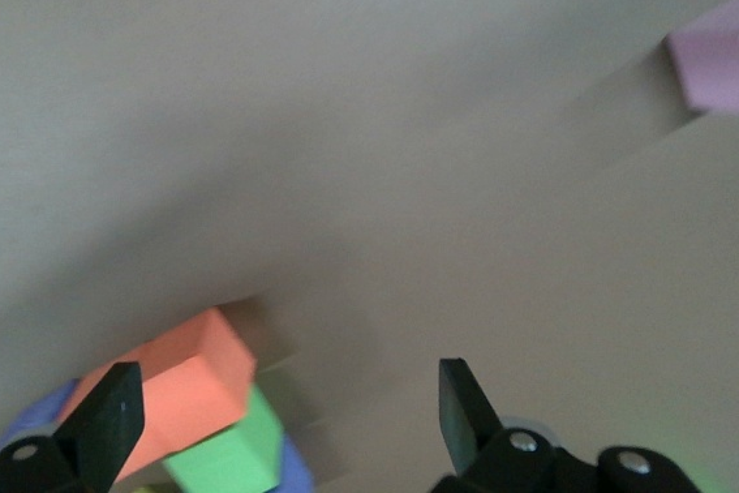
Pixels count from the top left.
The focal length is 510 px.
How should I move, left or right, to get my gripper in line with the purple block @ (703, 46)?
That's right.
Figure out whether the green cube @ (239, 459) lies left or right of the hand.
Pretty sure it's left.
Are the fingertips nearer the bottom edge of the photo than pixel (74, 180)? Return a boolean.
True.
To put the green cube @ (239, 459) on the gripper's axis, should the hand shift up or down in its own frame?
Move down.
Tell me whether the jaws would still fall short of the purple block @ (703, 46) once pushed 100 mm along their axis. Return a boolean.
true
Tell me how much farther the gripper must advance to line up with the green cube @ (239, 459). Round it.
17 cm forward.
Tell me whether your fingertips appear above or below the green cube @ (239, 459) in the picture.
In the picture, the fingertips are above the green cube @ (239, 459).
